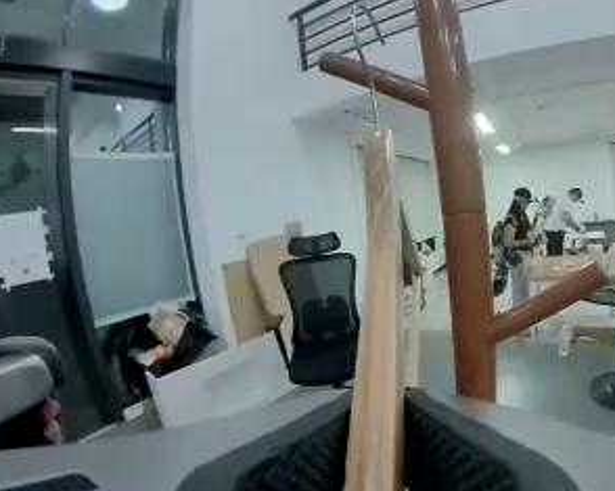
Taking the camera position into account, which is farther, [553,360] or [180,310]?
[180,310]

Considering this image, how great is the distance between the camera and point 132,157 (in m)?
2.614

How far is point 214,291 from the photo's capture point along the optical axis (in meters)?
2.782

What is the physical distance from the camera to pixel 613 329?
2.020m

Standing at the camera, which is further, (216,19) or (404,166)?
(404,166)

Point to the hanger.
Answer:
(375, 322)

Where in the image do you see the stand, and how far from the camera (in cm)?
[444,113], 19.6 cm

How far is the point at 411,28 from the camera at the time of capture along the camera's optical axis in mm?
2498

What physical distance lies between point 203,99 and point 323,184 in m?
1.748

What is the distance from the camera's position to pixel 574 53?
1756 millimetres

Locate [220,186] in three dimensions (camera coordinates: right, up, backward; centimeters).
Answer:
(-78.4, 51.3, -283.6)

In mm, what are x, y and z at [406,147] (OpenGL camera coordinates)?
(1853, 1895, -5643)

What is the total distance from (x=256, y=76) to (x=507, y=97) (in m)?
2.960

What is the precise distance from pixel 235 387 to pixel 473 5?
3798mm

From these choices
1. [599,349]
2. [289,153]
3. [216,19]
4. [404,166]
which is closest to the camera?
[599,349]

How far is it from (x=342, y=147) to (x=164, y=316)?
306.1 centimetres

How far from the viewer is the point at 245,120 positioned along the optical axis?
9.912ft

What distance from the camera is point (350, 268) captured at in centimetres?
230.1

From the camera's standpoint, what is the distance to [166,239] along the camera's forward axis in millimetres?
2838
